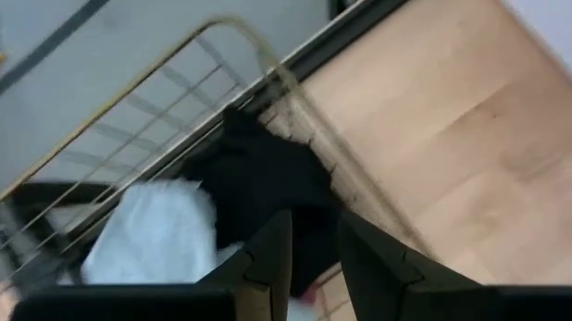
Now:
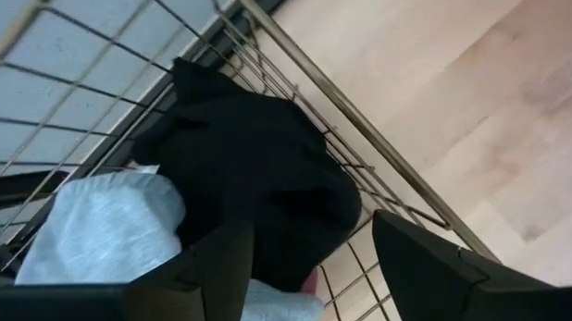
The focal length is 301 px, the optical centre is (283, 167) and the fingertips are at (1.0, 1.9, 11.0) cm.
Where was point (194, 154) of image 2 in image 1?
[231, 174]
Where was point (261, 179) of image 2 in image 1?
[277, 198]
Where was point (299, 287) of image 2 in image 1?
[300, 295]
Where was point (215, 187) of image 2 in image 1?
[243, 201]
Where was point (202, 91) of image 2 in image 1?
[244, 129]
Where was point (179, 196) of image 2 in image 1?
[214, 205]
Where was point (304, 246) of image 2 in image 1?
[304, 258]
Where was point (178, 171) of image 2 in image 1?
[216, 185]
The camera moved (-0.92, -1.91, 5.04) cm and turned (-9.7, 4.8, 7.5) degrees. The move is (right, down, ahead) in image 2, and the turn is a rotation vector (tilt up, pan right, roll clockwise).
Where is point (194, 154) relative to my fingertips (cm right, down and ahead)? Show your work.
Match in image 1: (231, 174)
Lens distortion: small
Without the rotation = (231, 174) rotated by (9.7, -4.8, -7.5) degrees = (202, 131)
Disparity in y = 131 − 154 = -23 px
Pixels from centre = 131 − 167 = -36 px
Depth = (focal length × move down − pixels from centre × move ahead) / disparity = (301 × (-1.91) − (-36) × 5.04) / (-23) = (-574.91 − (-181.44)) / (-23) = -393.47 / (-23) = 17.1 cm
Right of the camera = (x − centre x) × depth / focal length = (194 − 283) × 17.1 / 301 = -5.1 cm
Down from the camera = (y − centre y) × depth / focal length = (154 − 167) × 17.1 / 301 = -0.7 cm
From the fingertips = (right, down, depth) − fingertips = (-5.1, -0.7, 17.1) − (1.0, 1.9, 11.0) = (-6.1, -2.6, 6.1) cm
Between the fingers? no
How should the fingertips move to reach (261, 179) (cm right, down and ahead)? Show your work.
Match in image 1: (277, 198)
Lens distortion: small
Without the rotation = (277, 198) rotated by (9.7, -4.8, -7.5) degrees = (253, 149)
Disparity in y = 149 − 179 = -30 px
Pixels from centre = 149 − 167 = -18 px
Depth = (focal length × move down − pixels from centre × move ahead) / disparity = (301 × (-1.91) − (-18) × 5.04) / (-30) = (-574.91 − (-90.72)) / (-30) = -484.19 / (-30) = 16.1 cm
Right of the camera = (x − centre x) × depth / focal length = (261 − 283) × 16.1 / 301 = -1.2 cm
Down from the camera = (y − centre y) × depth / focal length = (179 − 167) × 16.1 / 301 = 0.6 cm
From the fingertips = (right, down, depth) − fingertips = (-1.2, 0.6, 16.1) − (1.0, 1.9, 11.0) = (-2.2, -1.3, 5.1) cm
Between the fingers? no
